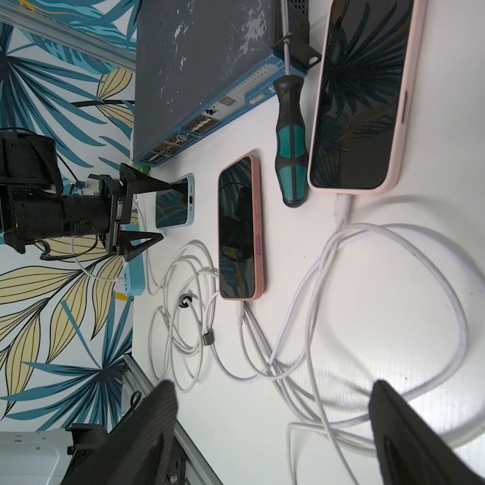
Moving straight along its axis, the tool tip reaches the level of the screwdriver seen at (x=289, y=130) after 17.7 centimeters.
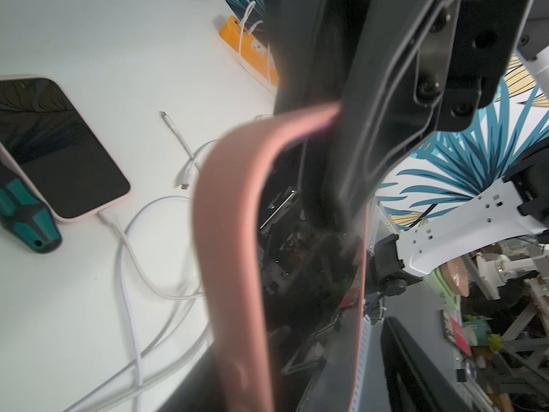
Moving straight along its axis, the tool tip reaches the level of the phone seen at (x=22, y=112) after 19.8 centimeters.
